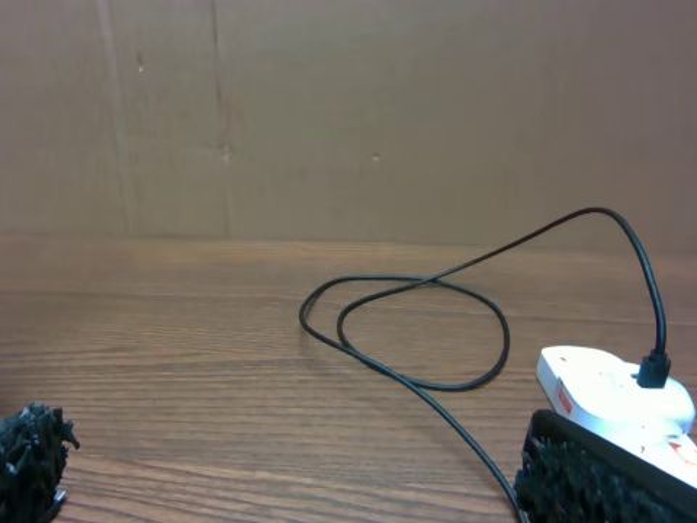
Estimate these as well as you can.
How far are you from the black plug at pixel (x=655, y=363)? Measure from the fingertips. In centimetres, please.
28.2 cm.

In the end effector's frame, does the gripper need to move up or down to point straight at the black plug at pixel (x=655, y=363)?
Down.

